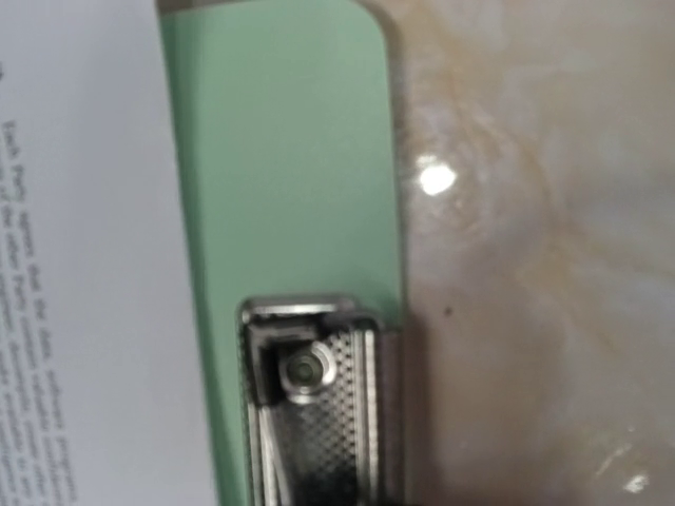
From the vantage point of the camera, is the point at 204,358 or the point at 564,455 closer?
the point at 564,455

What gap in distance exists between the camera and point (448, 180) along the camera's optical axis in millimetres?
100

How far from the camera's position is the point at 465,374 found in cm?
9.7

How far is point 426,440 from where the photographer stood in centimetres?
9.8

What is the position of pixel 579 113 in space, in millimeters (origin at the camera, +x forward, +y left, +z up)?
(96, -47, 27)

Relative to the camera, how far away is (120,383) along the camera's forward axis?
0.116 metres

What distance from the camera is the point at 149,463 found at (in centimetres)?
11.5

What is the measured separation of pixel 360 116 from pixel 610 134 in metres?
0.049

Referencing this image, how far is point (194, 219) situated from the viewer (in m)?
0.117

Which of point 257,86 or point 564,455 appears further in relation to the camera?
point 257,86

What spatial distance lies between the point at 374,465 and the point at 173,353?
5.0 centimetres

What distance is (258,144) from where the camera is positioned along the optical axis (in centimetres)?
11.4

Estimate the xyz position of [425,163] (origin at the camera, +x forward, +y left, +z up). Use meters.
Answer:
(0.101, -0.018, 0.017)

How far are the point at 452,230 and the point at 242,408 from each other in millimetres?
55

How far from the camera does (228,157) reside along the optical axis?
0.380 feet

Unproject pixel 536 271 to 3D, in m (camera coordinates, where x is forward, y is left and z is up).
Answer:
(0.096, -0.038, -0.003)

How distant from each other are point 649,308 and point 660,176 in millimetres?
25

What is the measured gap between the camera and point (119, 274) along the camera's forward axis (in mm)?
118

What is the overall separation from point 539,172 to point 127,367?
9.7 cm

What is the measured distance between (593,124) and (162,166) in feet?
0.299
